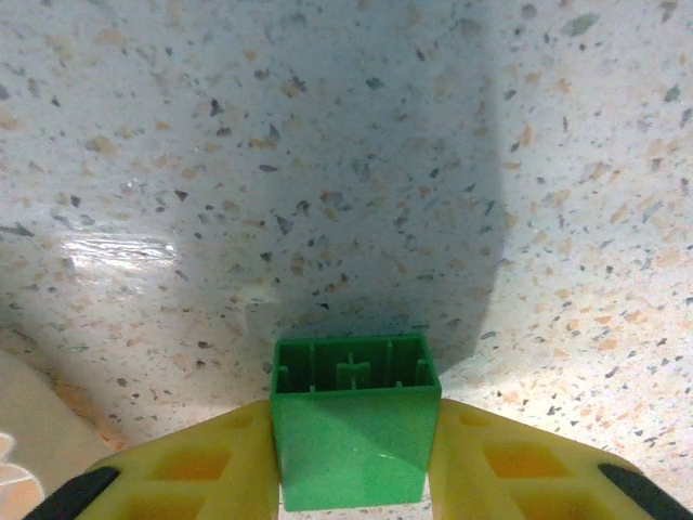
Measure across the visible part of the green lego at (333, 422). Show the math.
True size ≈ 3.1 cm
Opposite edges: (273, 426), (438, 416)
Size in the image = √((438 - 273)² + (426 - 416)²) = 165 px
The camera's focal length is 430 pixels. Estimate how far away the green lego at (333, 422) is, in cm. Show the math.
Distance from the camera = focal length · true size / size in the image = 430 · 3.1 / 165 = 8.1 cm
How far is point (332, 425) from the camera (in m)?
0.078
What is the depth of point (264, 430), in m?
0.077
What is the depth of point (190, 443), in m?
0.071
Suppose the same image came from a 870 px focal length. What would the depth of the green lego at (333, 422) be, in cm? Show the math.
Distance from the camera = focal length · true size / size in the image = 870 · 3.1 / 165 = 16.3 cm
